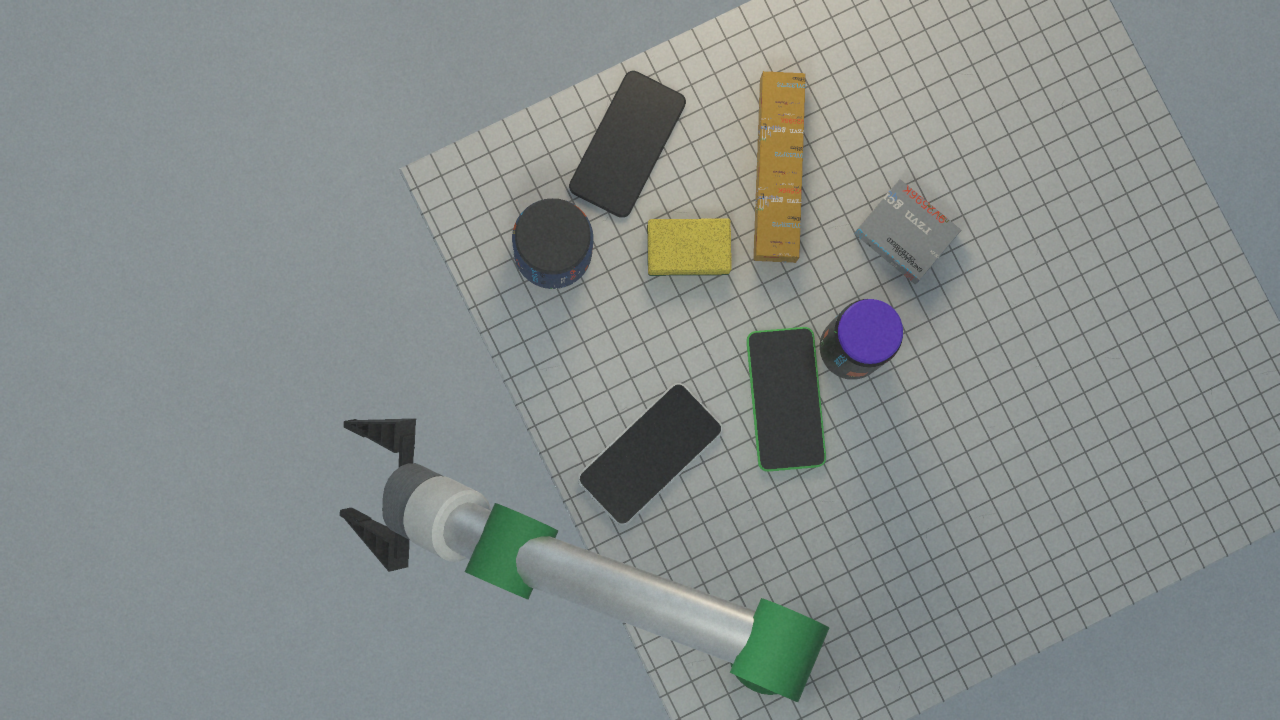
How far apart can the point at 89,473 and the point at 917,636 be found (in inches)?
54.63

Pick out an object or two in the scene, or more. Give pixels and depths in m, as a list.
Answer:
- jar [861,339]: 2.162 m
- sponge [689,247]: 2.289 m

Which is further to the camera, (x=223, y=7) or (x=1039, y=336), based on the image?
(x=223, y=7)

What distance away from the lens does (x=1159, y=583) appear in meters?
2.297

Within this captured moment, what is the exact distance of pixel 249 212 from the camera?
10.438 feet

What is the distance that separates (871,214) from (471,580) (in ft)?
3.538

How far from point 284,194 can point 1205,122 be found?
1380 mm

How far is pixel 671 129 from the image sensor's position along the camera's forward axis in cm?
232.3

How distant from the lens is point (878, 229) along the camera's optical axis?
7.541ft

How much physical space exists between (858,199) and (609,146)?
0.274 metres

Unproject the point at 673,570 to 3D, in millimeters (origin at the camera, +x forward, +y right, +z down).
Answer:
(2279, 35, 222)

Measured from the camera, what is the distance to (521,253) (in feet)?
7.248

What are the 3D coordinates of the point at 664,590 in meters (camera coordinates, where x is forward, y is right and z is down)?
(1.847, 0.021, 0.197)

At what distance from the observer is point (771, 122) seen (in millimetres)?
2299

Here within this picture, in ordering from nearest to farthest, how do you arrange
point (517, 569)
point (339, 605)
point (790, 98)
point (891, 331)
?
point (517, 569) → point (891, 331) → point (790, 98) → point (339, 605)

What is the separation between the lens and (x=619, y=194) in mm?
2312

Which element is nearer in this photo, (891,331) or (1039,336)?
(891,331)

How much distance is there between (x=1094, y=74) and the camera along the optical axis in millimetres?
2355
